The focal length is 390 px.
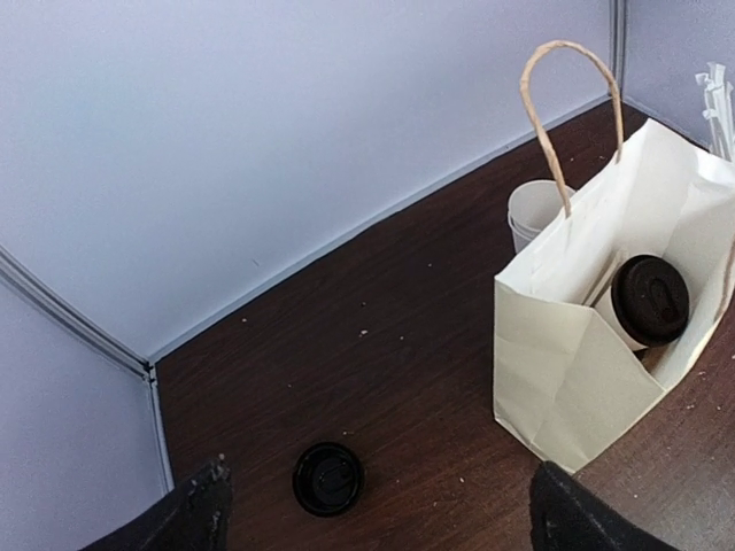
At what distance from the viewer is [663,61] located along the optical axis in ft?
1.836

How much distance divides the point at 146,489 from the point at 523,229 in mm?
616

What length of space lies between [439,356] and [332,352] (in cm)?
14.7

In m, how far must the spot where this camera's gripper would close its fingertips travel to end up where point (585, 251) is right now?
0.256

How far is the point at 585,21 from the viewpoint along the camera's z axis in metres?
0.574

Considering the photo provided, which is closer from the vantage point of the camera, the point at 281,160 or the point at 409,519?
the point at 409,519

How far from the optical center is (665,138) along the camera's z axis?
0.231 metres

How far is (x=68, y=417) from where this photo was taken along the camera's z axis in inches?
15.39

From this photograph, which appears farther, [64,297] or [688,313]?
[64,297]

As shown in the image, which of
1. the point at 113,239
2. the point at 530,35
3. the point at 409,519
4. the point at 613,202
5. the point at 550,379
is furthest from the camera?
the point at 530,35

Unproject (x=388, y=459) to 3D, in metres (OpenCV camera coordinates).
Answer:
(0.013, 0.198, 0.415)

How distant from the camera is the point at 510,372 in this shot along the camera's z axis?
0.280 m

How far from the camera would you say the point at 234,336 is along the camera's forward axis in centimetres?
59.3

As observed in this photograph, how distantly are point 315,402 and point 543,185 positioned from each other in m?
0.397

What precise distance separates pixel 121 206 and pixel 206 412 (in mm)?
327

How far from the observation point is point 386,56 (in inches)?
19.43

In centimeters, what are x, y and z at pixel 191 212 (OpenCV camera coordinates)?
(-27.4, -10.9, 51.6)

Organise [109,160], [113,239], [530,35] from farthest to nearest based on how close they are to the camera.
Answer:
[530,35] → [113,239] → [109,160]

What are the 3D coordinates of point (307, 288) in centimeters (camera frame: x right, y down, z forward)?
(-11.2, 0.2, 60.9)

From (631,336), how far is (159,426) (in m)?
0.652

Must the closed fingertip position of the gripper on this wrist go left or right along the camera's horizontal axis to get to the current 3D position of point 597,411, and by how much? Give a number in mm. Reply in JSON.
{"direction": "right", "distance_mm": 135}

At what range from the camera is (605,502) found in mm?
313

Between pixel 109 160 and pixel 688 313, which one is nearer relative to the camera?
pixel 688 313

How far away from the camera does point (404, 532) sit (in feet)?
1.180

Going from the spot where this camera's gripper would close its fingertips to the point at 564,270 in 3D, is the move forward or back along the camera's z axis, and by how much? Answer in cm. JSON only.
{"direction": "forward", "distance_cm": 16.4}

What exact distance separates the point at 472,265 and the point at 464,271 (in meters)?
0.015

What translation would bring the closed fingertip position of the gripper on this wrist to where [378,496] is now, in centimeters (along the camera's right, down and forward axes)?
(0.0, 18.2, 29.9)
